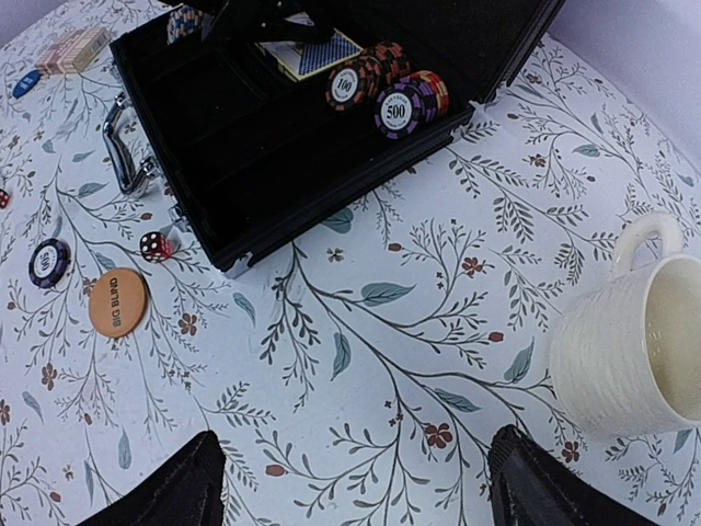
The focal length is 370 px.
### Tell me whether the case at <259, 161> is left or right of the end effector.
left

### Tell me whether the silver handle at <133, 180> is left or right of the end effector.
left

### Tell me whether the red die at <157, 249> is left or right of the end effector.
left

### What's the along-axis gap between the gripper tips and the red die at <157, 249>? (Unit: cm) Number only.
14.0

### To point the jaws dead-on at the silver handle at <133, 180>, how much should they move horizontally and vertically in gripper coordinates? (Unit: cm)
17.3 left / 3.6 up

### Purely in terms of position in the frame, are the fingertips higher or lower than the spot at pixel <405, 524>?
higher

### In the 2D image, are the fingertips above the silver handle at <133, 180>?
no

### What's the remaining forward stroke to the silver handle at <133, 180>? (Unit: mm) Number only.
196

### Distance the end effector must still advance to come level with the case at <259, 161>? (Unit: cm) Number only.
17.5

